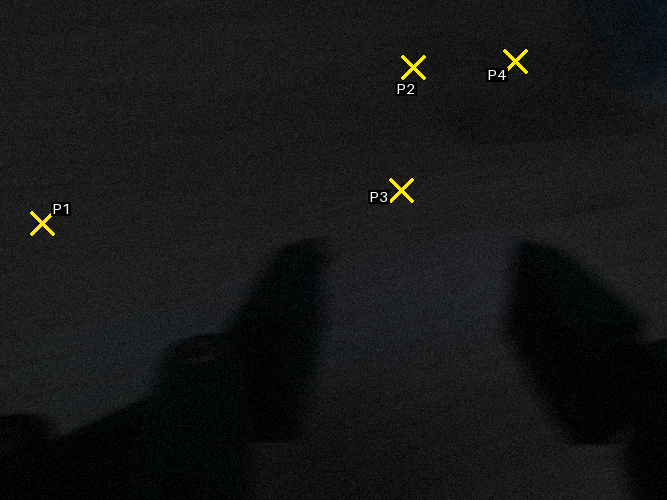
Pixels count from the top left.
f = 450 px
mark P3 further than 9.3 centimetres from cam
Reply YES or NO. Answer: YES
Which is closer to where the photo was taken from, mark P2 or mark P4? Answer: mark P4
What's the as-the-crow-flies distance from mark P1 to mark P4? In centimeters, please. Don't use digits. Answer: sixteen centimetres
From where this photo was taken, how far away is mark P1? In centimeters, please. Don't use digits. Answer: fifteen centimetres
